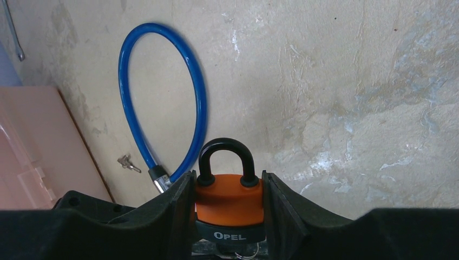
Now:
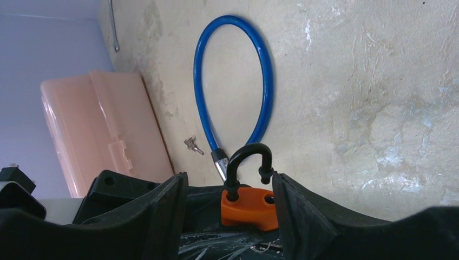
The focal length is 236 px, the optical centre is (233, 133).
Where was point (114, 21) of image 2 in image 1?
[13, 24]
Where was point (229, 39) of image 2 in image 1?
[155, 49]
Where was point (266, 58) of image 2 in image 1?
[195, 68]
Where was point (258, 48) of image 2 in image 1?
[186, 58]
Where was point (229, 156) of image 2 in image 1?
[168, 172]
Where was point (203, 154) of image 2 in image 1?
[140, 172]
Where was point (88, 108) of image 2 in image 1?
out of view
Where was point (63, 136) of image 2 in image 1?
out of view
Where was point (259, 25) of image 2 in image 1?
[185, 34]
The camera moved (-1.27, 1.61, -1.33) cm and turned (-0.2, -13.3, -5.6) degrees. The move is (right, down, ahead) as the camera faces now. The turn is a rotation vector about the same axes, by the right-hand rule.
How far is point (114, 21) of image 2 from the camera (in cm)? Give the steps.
Match in image 1: (13, 24)
Lens distortion: small
With the camera's turn undone = (13, 24) rotated by (0.2, 13.3, 5.6) degrees = (107, 25)
Parallax in x = 107 - 114 = -7 px, too small to triangulate
Depth: about 66.8 cm
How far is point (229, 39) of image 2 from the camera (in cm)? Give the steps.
Match in image 1: (155, 49)
Lens distortion: small
With the camera's turn undone = (155, 49) rotated by (0.2, 13.3, 5.6) degrees = (220, 47)
Parallax in x = 220 - 229 = -9 px, too small to triangulate
Depth: about 34.0 cm
